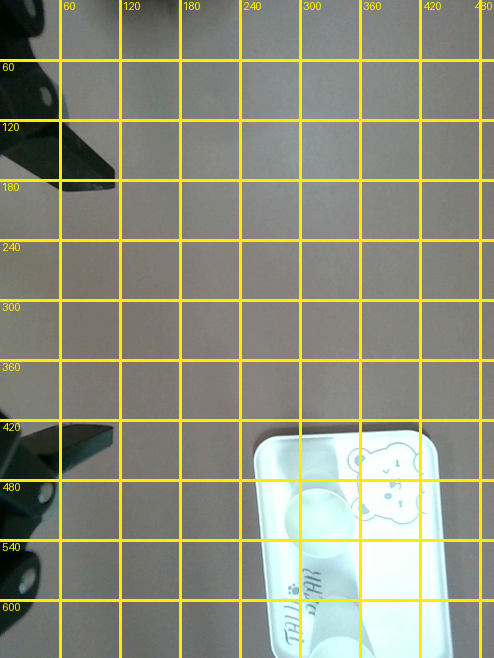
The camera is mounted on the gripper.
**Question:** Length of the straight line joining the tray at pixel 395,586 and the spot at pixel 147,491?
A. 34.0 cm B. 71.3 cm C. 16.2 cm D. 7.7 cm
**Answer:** A.

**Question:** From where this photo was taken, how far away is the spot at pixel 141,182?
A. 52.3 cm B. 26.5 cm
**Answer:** A.

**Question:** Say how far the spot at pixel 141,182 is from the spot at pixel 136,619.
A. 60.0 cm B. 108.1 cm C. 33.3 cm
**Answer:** A.

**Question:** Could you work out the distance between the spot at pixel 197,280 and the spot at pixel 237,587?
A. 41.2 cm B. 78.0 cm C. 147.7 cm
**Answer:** A.

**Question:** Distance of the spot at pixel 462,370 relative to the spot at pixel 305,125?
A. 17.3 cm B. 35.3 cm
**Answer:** B.

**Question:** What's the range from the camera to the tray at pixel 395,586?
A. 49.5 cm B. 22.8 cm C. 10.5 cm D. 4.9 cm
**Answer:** A.

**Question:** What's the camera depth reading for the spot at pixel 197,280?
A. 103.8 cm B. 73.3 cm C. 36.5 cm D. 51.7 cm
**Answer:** D.

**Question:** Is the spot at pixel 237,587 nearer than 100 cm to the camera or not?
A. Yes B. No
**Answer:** A.

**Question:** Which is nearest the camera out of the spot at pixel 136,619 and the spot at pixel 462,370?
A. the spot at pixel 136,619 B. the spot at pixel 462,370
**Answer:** B.

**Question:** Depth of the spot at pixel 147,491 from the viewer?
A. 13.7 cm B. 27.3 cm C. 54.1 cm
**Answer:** C.

